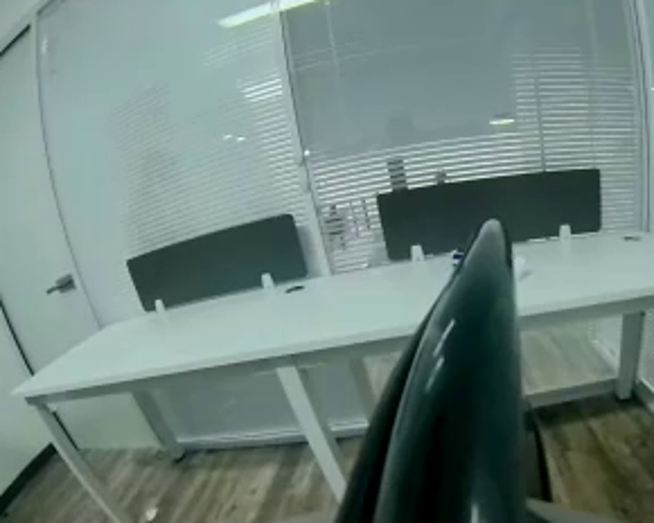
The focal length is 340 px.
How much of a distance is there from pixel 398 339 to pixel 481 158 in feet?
2.513

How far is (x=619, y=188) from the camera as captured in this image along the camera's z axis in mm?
947

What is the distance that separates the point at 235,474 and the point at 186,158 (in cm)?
133.1

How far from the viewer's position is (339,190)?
1241mm

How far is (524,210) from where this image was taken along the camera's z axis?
103.2 cm

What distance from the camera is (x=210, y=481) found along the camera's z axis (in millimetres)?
1440

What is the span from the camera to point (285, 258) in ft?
4.281

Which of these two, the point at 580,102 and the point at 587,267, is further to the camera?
the point at 580,102

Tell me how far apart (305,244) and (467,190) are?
1.994 feet

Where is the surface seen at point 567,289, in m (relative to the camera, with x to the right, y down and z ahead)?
(0.498, 0.044, 0.594)

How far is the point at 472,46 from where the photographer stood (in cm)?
102.1

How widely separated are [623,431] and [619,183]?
0.987m

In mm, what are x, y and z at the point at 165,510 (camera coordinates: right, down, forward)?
(-814, 1039, 1327)

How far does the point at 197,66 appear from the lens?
50.89 inches

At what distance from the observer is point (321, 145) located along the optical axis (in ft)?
4.038

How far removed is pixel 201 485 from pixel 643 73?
2.495m

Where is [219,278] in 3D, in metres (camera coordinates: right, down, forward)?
(-0.418, 0.058, 1.396)

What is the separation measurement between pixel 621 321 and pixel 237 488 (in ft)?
5.939

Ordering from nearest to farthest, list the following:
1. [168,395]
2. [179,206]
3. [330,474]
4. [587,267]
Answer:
1. [587,267]
2. [330,474]
3. [179,206]
4. [168,395]

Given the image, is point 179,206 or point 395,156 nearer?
point 395,156

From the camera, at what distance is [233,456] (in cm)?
157.9

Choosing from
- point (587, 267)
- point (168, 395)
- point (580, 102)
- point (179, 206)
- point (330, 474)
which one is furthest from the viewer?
point (168, 395)
